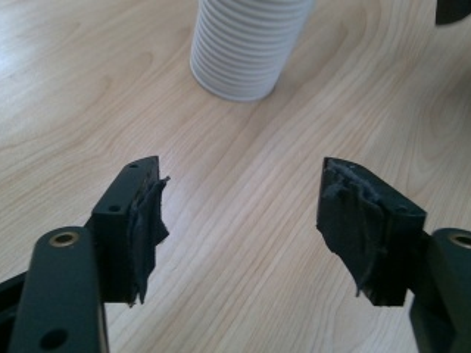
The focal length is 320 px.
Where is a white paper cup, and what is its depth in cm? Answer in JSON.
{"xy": [246, 33], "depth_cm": 19.7}
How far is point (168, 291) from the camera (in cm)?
16.8
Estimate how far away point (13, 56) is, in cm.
23.1
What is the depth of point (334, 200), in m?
0.10
